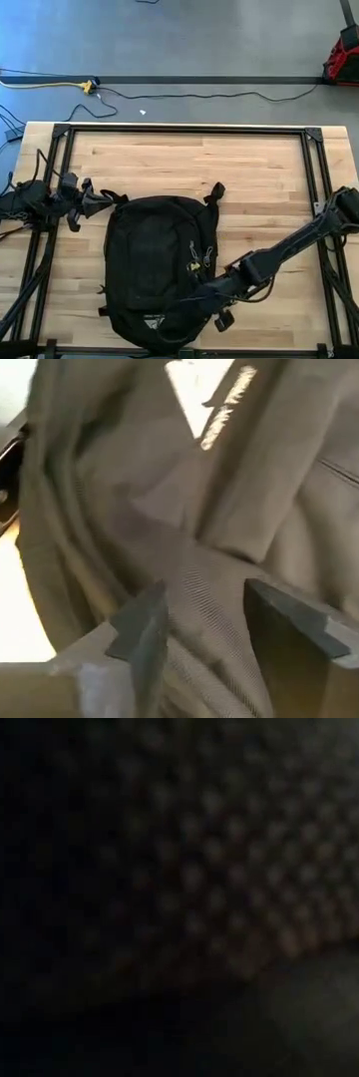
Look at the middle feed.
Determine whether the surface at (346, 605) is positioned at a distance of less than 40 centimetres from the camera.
Yes
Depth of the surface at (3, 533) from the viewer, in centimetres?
Close to 20.3 centimetres.
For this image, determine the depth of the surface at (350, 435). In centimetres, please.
That's 25.2 centimetres.
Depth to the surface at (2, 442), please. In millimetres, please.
Around 166 millimetres.
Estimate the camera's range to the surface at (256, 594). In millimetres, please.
It's roughly 92 millimetres from the lens.
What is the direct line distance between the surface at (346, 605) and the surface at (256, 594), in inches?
It's about 6.2 inches.
